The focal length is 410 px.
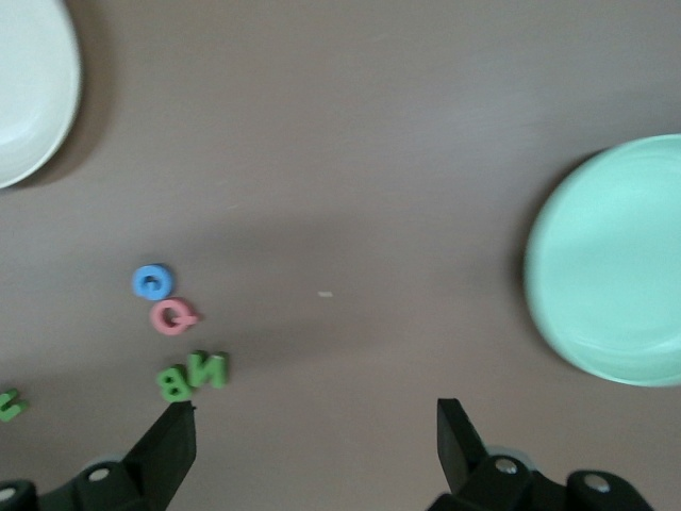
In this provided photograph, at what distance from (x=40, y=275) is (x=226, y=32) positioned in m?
0.266

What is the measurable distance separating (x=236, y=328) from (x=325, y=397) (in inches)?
3.97

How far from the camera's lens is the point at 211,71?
1.084 ft

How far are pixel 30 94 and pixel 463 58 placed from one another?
13.76 inches

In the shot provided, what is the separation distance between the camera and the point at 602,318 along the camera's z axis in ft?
1.126

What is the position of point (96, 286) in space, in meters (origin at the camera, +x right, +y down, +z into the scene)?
(-0.219, 0.026, 0.364)

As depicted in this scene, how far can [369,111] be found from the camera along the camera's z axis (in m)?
0.330

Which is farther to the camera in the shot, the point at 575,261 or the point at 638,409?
the point at 638,409

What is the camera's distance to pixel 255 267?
0.354 m

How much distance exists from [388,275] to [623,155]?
0.201 metres

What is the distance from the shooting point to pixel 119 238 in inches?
13.99

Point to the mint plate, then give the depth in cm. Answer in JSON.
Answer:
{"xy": [612, 261], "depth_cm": 33.6}

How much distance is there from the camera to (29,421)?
389mm

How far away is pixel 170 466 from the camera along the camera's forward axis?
4.99 inches

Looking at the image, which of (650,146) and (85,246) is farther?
(85,246)

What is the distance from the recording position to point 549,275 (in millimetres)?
331

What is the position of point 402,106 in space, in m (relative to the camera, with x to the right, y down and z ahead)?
(0.048, -0.120, 0.329)

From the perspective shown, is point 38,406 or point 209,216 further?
point 38,406
